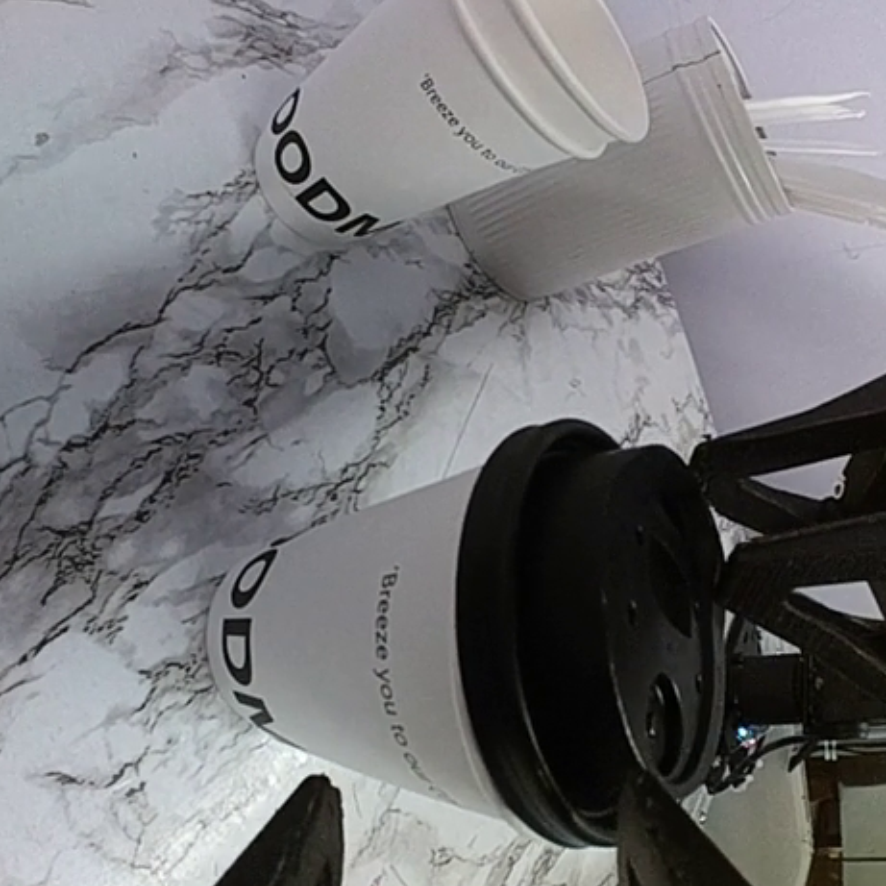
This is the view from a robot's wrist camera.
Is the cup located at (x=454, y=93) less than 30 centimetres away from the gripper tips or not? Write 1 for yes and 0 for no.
1
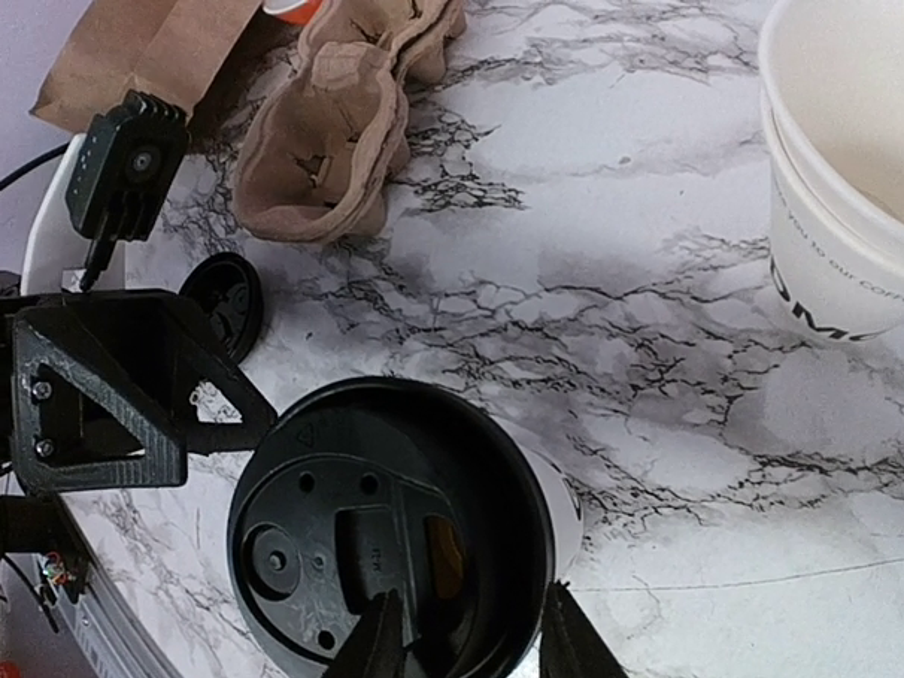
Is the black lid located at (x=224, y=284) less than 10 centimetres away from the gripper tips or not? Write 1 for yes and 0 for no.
0
